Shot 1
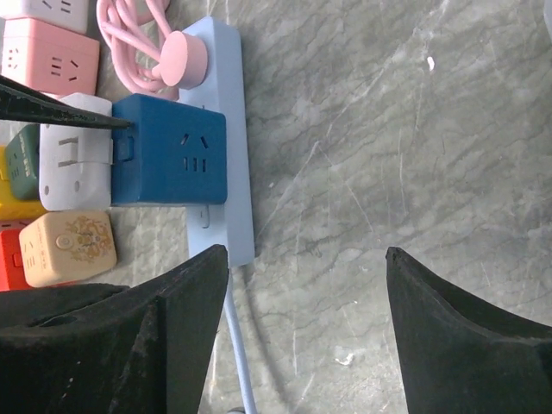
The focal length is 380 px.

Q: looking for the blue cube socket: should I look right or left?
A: left
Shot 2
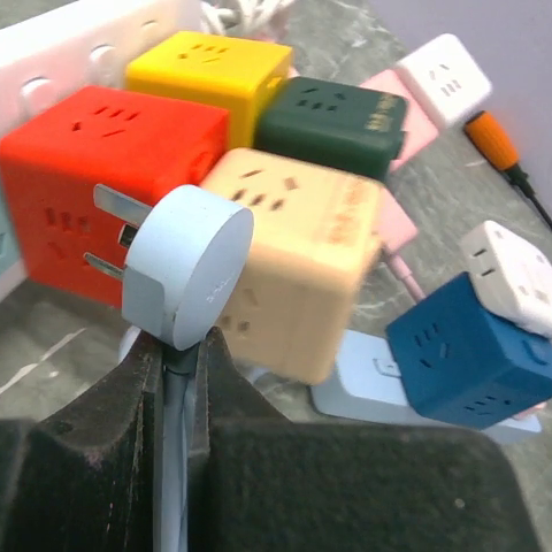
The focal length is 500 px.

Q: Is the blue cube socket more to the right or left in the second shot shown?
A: right
